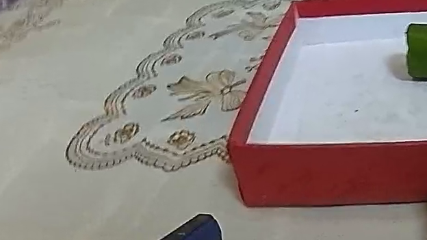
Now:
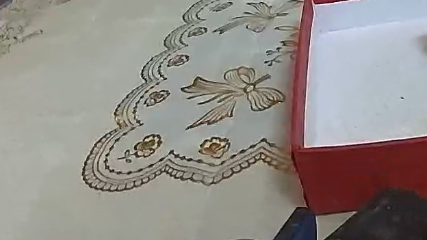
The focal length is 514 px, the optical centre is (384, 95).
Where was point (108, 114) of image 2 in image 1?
[99, 102]
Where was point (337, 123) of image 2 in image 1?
[292, 128]
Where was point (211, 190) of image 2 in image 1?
[168, 176]
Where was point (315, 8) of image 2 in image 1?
[298, 22]
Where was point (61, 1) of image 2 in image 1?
out of view
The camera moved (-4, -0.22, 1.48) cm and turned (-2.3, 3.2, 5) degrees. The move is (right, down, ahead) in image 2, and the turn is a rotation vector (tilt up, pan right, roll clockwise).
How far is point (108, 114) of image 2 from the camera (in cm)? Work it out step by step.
In image 1: (99, 102)
Lens distortion: too large to triangulate
Estimated depth: about 29.4 cm
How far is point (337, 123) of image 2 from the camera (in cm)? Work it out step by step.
In image 1: (292, 128)
Lens distortion: small
Without the rotation = (292, 128) rotated by (2.3, -3.2, -5) degrees = (265, 117)
Disparity in x = 265 - 337 = -72 px
Pixels from centre = 265 - 384 = -119 px
Depth = (focal length * move right - pixels from centre * move ahead) / disparity = (514 * (-4) - (-119) * 1.48) / (-72) = (-2056 - (-176.12)) / (-72) = -1879.88 / (-72) = 26.1 cm
